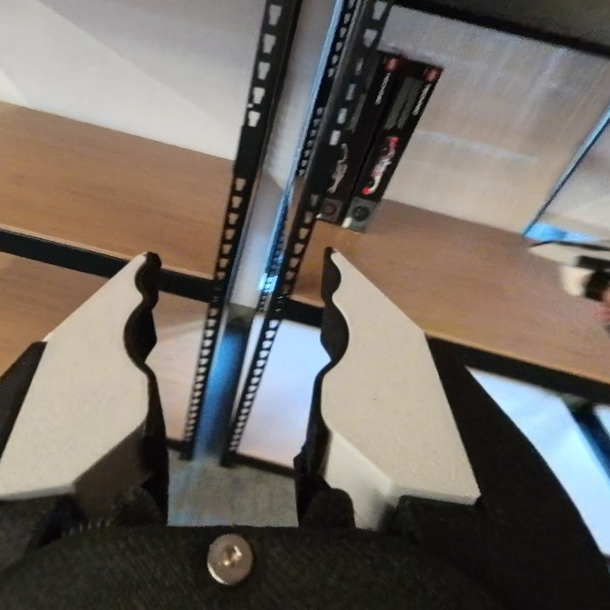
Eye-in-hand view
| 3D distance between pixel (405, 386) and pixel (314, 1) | 44.6 inches. |
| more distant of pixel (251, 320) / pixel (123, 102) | Pixel (251, 320). |
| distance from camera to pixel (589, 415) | 66.8 inches. |
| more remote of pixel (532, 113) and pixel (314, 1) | Pixel (532, 113). |
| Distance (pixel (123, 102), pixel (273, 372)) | 38.5 inches. |
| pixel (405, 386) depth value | 3.3 inches. |
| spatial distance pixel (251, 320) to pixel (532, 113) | 42.7 inches. |
